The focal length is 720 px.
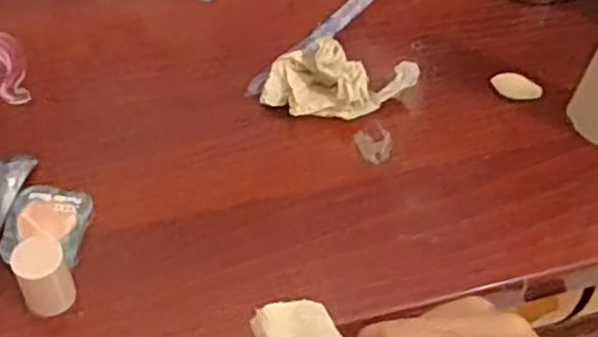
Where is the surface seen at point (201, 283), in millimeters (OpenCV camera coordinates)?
(-56, 66, 415)

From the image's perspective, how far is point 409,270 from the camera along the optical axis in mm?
420

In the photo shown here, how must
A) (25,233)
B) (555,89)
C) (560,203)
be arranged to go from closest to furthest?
(25,233) → (560,203) → (555,89)

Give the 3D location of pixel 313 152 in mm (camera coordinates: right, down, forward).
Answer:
(9, -10, 457)

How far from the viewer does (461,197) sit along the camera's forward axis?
446 millimetres

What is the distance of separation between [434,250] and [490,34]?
0.189 m

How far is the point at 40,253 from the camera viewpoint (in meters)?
0.353

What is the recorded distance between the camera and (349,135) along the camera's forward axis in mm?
469

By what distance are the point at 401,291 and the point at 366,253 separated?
30 millimetres

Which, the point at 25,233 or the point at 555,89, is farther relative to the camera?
the point at 555,89

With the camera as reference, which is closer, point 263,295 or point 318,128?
point 263,295

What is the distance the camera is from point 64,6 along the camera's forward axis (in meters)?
0.734

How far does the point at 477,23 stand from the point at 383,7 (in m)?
0.073

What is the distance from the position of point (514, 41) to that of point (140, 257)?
30.8 cm

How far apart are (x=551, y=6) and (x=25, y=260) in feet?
1.401

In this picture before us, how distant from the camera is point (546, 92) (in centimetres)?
50.1

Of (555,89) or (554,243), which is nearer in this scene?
(554,243)

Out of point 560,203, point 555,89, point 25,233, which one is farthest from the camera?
point 555,89

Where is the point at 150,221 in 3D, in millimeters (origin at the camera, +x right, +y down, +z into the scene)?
(-87, 31, 425)

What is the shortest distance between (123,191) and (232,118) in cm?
8.5

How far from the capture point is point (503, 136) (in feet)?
1.556

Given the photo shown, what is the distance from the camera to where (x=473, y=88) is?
495 mm

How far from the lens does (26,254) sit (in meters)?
0.351
